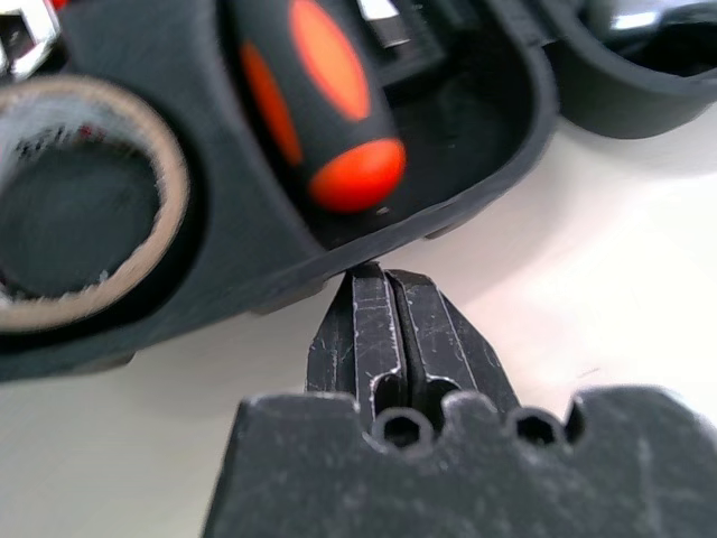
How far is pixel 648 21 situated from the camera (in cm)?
11.2

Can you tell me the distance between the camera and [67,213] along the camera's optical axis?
0.102 meters

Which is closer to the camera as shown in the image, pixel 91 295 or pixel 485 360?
pixel 485 360

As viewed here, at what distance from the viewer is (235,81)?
0.338ft

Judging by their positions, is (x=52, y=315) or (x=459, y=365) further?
(x=52, y=315)

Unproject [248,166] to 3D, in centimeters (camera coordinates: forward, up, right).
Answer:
(9.7, 2.2, -2.3)

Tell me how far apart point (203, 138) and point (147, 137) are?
1.2cm

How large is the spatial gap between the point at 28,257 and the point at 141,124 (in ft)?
0.128

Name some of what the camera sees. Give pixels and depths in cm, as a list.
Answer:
- screwdriver handle (326,112): 11.1 cm

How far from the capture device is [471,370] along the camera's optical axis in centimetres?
6.4

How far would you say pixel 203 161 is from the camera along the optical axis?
0.098m

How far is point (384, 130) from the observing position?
115 millimetres

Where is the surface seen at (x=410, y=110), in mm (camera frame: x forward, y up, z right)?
(129, 45, 16)

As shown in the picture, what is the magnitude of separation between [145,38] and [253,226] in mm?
54

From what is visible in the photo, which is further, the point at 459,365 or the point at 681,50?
the point at 681,50

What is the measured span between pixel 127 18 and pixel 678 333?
158 millimetres

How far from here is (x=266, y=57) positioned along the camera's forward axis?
101 millimetres

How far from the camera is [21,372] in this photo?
3.40 inches
